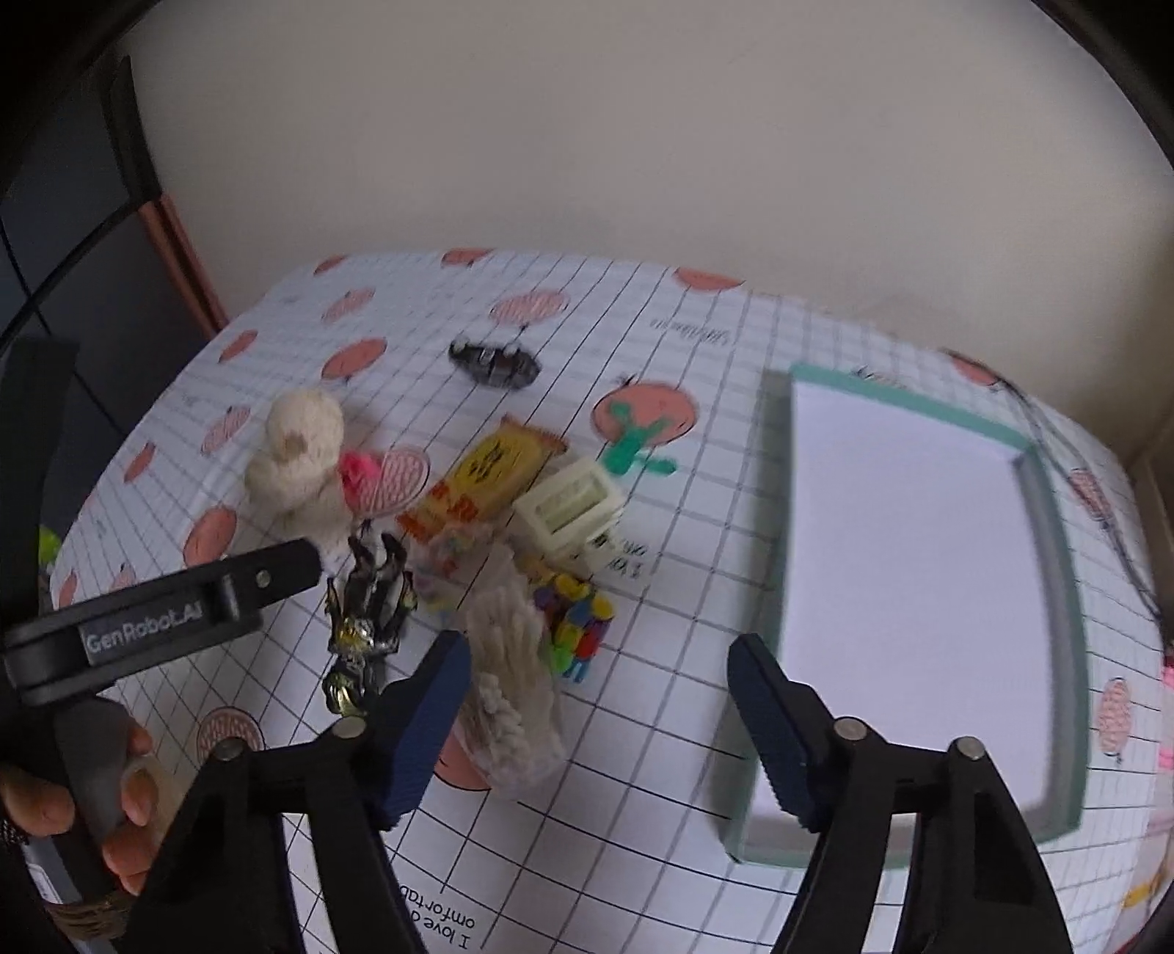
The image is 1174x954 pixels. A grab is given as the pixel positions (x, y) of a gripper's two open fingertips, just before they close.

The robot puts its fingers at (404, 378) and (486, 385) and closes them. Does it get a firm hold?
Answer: No

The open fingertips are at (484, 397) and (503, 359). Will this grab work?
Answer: Yes

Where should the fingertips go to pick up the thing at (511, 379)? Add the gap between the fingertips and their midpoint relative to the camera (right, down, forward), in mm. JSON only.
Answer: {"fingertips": [[444, 380], [548, 376]], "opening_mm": 83, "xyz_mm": [-74, -103, 316]}

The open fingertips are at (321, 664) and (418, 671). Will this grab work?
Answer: Yes

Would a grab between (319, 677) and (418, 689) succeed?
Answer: Yes

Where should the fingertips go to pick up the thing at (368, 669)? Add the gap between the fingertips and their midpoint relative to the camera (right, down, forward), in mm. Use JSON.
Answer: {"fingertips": [[322, 633], [429, 611]], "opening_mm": 71, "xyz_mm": [-122, 58, 221]}

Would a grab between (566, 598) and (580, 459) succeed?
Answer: No

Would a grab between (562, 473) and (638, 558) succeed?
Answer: Yes

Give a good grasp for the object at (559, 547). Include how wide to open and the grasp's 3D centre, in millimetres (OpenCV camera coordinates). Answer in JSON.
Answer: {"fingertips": [[505, 543], [645, 511]], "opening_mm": 78, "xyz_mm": [-11, 5, 243]}

